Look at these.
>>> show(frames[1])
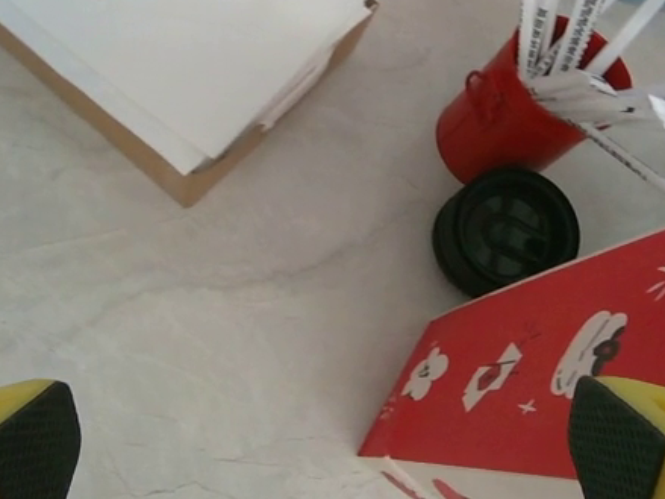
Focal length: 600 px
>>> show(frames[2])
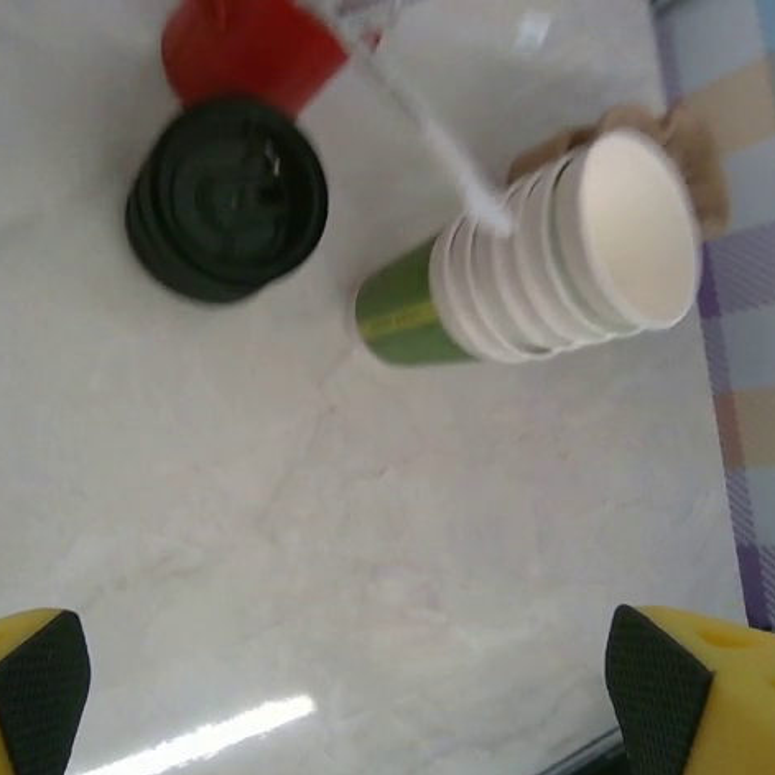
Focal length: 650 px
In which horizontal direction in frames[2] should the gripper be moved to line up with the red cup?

Left

